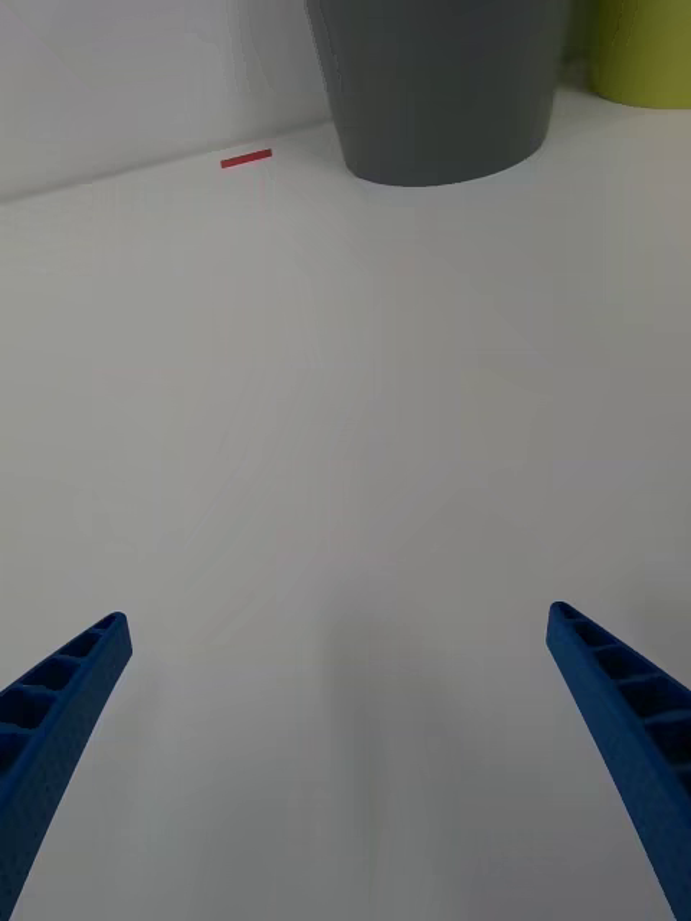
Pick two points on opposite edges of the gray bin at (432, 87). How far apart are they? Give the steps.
Physical size ≈ 15.8 cm
Opposite edges: (327, 93), (554, 93)
Size in the image = 554 − 327 = 227 px
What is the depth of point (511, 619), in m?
0.182
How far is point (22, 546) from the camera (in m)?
0.238
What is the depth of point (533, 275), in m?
0.306
